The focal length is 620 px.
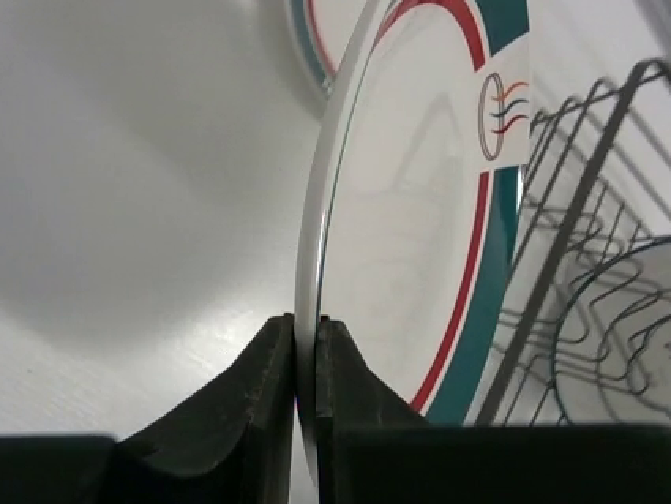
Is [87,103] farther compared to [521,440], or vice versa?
[87,103]

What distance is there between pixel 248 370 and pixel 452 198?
6.22 inches

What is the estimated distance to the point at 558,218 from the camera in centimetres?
51.4

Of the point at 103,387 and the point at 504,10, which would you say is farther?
the point at 103,387

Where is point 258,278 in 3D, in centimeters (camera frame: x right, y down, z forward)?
(-4.6, 1.6, 36.8)

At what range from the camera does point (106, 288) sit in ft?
1.059

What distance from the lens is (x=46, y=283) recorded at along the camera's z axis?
307 mm

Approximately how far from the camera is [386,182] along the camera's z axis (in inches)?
8.15

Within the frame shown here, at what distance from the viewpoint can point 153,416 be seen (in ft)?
1.114

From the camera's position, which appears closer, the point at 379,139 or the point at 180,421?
the point at 180,421

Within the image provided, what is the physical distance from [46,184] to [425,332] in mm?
200

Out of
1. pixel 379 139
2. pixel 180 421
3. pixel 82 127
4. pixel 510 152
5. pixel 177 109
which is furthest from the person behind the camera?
pixel 177 109

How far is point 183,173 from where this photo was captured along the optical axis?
0.341 metres

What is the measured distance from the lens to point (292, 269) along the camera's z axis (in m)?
0.379

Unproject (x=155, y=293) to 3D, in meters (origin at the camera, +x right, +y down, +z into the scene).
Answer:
(-0.098, 0.022, 0.336)

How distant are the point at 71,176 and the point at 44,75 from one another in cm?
5.0

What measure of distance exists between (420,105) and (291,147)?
16.9cm

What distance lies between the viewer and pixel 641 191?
1.891 feet

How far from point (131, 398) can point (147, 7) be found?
0.209 meters

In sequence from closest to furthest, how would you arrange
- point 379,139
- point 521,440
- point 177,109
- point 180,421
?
point 521,440
point 180,421
point 379,139
point 177,109

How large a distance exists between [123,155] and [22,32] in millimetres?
73

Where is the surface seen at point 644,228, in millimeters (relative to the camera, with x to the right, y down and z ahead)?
(292, -22, 580)

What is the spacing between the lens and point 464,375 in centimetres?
26.6
